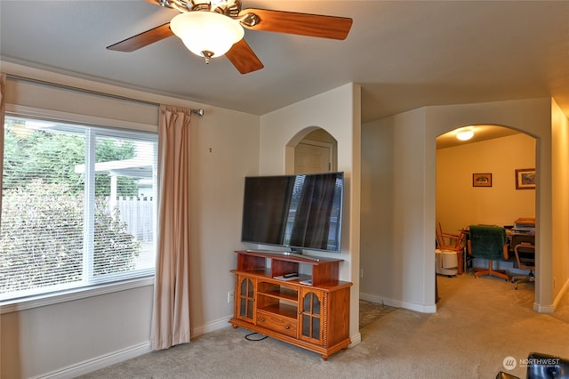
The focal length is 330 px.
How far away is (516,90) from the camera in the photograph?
11.0 ft

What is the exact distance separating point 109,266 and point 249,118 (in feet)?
7.13

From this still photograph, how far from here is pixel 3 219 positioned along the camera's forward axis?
7.82ft

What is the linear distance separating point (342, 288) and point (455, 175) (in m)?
5.33

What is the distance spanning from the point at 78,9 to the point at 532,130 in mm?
4425

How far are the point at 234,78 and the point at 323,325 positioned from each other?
7.36 feet

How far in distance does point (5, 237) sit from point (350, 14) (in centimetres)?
277

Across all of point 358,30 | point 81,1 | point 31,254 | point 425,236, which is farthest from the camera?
point 425,236

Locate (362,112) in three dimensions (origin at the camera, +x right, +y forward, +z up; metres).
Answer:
(0.98, 4.20, 0.97)

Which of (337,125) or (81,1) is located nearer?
(81,1)

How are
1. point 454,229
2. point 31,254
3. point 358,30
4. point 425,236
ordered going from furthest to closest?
point 454,229
point 425,236
point 31,254
point 358,30

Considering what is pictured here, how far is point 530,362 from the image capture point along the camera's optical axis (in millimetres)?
1478

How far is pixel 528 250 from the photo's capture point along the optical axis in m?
5.30

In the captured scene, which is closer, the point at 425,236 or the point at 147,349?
the point at 147,349

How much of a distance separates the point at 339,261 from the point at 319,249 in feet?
0.77

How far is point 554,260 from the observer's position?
13.3 ft

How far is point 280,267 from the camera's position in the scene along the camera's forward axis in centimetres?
335

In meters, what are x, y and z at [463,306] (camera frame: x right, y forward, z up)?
(2.30, 4.27, -1.50)

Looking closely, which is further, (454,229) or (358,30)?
(454,229)

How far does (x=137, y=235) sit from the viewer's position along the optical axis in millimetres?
3098

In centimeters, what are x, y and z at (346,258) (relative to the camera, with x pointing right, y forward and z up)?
(58, 314, -65)

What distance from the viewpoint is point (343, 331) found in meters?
3.00

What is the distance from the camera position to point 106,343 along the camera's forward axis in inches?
112
